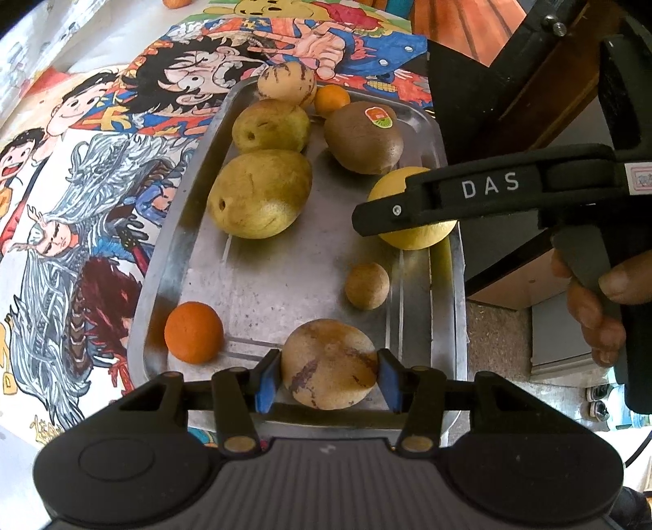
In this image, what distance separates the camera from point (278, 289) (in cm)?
18.3

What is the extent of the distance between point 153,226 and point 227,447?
164 mm

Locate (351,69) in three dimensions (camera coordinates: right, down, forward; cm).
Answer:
(2.7, -25.2, 28.9)

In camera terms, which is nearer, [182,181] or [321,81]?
[182,181]

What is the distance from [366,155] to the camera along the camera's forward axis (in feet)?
0.651

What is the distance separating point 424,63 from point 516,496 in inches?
16.82

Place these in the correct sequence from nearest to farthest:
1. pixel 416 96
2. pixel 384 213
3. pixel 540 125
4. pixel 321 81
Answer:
pixel 384 213
pixel 321 81
pixel 416 96
pixel 540 125

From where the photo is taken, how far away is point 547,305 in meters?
0.882

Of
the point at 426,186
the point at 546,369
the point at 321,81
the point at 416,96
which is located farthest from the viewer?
the point at 546,369

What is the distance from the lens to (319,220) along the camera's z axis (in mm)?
206

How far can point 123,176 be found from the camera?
183mm

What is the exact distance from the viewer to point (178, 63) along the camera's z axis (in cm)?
24.4

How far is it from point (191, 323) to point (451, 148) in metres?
1.147

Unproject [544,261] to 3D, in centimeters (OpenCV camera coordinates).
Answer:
(55.0, -5.7, 63.0)

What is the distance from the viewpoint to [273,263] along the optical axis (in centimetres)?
18.8

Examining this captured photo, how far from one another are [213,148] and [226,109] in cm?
4.9

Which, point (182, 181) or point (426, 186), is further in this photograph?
point (182, 181)

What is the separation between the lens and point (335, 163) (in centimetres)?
22.8

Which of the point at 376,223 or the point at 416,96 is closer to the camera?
the point at 376,223

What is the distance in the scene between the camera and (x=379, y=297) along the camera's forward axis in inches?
6.94

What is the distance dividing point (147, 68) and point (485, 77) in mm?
911

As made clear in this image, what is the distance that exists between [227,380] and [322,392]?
47 millimetres

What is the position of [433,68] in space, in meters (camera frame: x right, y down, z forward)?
(0.314, -0.648, 0.700)
